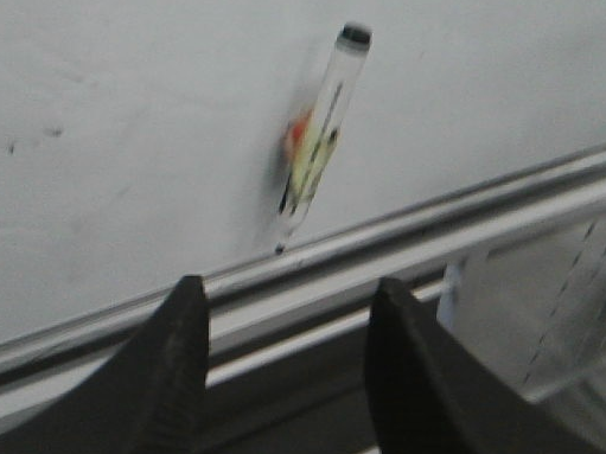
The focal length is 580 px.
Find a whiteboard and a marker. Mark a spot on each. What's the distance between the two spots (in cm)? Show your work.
Whiteboard: at (119, 50), depth ≈ 23.1 cm
Marker: at (311, 136), depth ≈ 27.2 cm
Difference across the image ≈ 8.4 cm
Depth difference = 27.2 - 23.1 = 4.1 cm
Distance = √(difference across the image² + depth difference²) = √(8.4² + 4.1²) = 9.3 cm
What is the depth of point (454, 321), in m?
0.489
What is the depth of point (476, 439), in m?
0.066
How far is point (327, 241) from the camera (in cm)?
36.0
